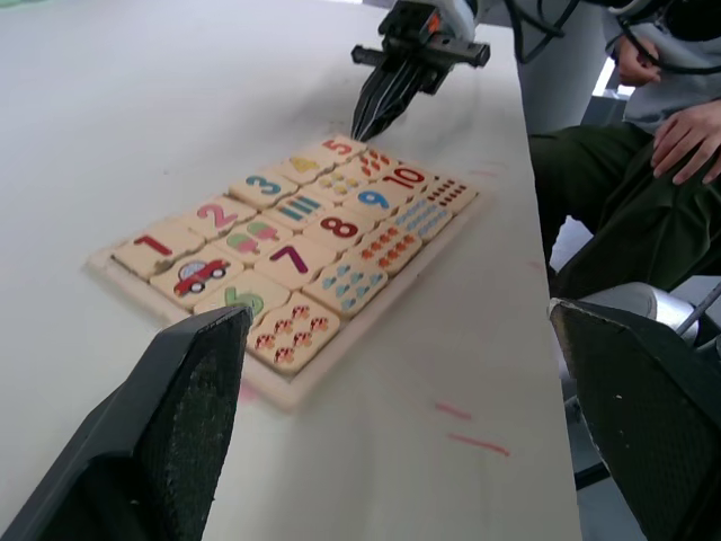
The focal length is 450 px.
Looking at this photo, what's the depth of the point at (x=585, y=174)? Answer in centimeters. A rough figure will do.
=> 94 cm
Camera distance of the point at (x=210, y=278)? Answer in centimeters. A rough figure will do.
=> 21 cm
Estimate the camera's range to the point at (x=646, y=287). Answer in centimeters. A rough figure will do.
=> 44 cm
